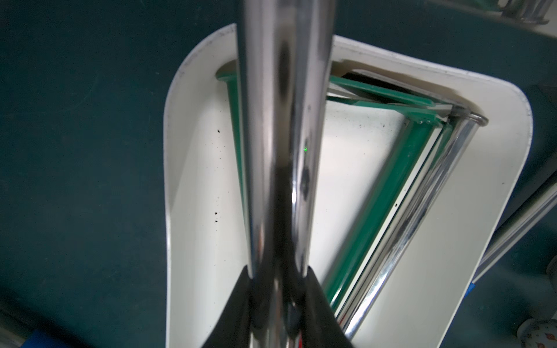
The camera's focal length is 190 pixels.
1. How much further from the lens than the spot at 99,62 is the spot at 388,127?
0.055 meters.
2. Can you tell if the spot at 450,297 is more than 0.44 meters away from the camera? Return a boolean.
False
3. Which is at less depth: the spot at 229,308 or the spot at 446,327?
The spot at 229,308.
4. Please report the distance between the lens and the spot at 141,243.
0.186 meters.
